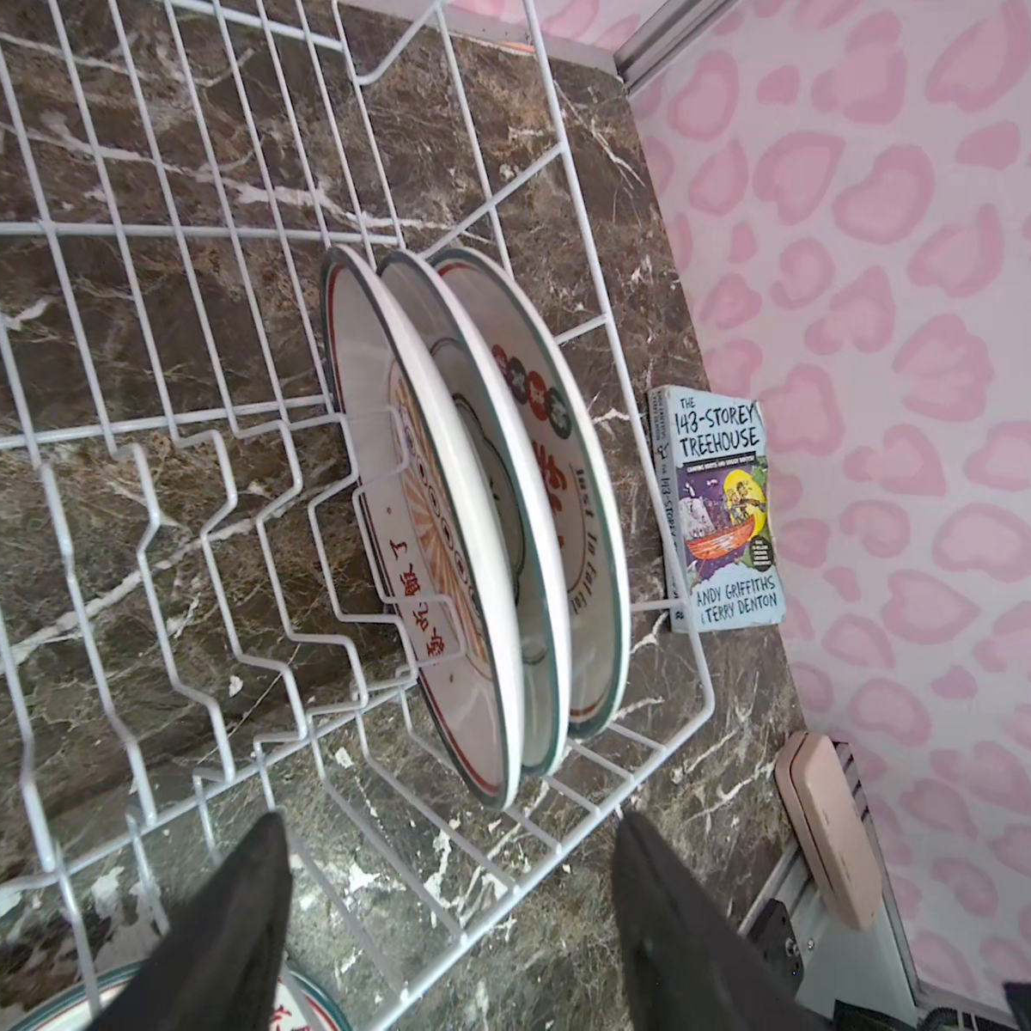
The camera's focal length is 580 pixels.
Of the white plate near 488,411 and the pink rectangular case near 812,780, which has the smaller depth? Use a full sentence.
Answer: Weighing the white plate near 488,411 against the pink rectangular case near 812,780 for camera distance, the nearer is the white plate.
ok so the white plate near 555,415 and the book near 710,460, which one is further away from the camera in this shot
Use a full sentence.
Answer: Seen from the camera, of the white plate near 555,415 and the book near 710,460 the further one is the book.
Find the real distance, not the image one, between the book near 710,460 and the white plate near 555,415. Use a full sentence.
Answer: Taking depth into account, the book near 710,460 and the white plate near 555,415 are 39.6 cm apart.
